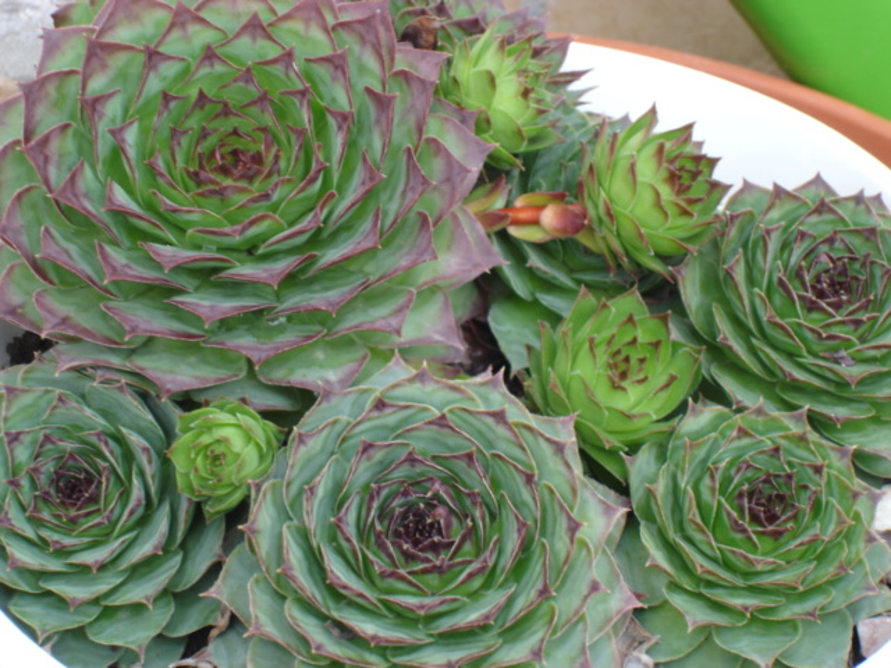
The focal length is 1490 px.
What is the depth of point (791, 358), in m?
0.28
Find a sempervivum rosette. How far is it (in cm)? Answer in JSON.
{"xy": [613, 375], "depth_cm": 26.6}
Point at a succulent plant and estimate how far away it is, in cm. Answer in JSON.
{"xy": [543, 241], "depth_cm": 28.9}
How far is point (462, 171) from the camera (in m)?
0.25
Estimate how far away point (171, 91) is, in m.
0.26
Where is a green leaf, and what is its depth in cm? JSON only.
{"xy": [50, 613], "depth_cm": 25.8}
